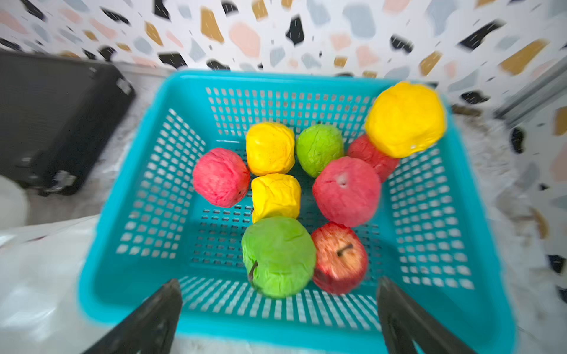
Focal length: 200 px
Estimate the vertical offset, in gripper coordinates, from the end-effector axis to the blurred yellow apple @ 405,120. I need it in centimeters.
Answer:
4.4 cm up
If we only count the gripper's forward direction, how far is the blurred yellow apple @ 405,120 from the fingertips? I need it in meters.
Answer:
roughly 0.147 m
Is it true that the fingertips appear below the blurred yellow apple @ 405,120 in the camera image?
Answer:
yes
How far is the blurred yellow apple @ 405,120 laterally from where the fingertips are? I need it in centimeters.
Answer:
12.9 cm right
